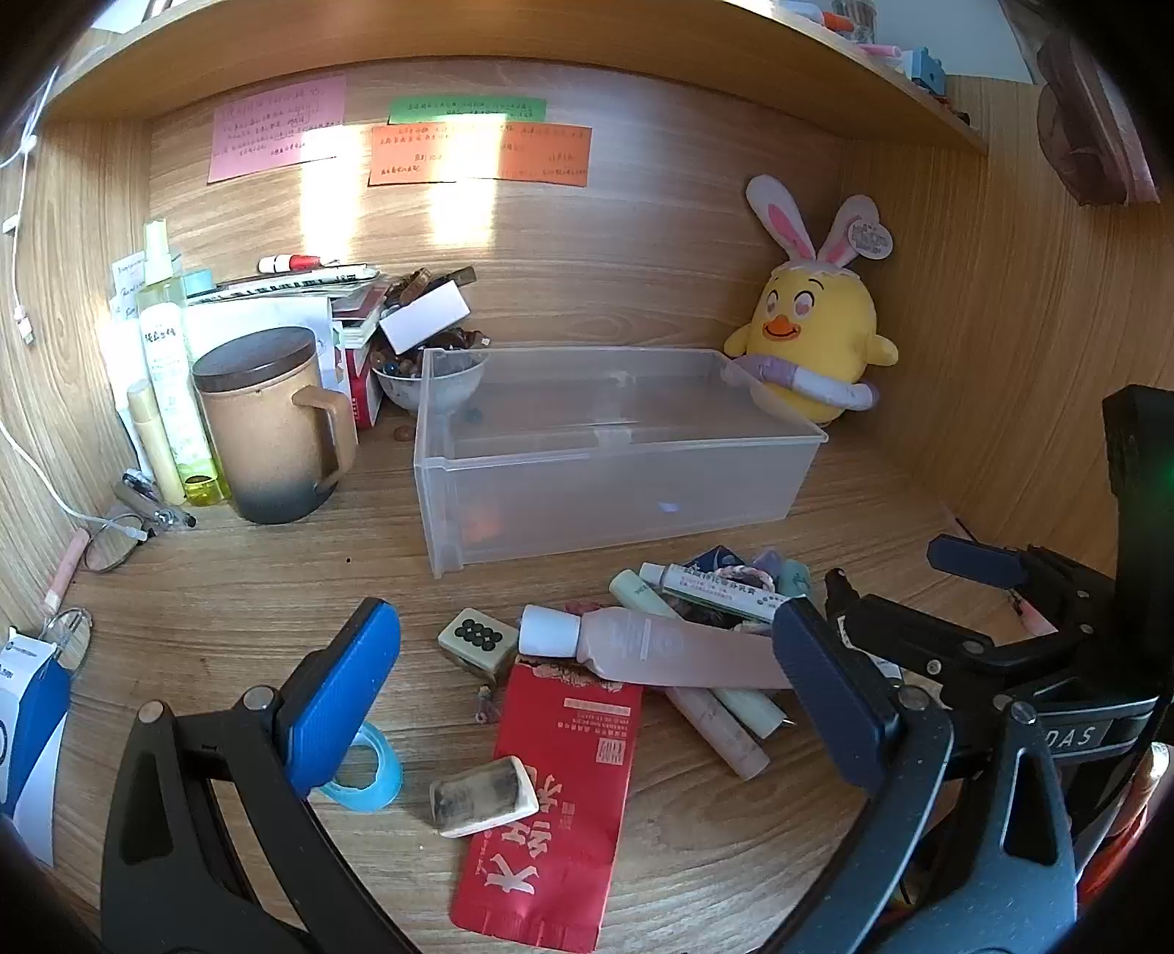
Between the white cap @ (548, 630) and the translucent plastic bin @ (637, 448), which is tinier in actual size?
The white cap.
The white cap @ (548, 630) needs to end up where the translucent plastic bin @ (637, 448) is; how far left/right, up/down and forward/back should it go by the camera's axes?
Right by 4.2cm, up by 7.6cm, forward by 6.1cm.
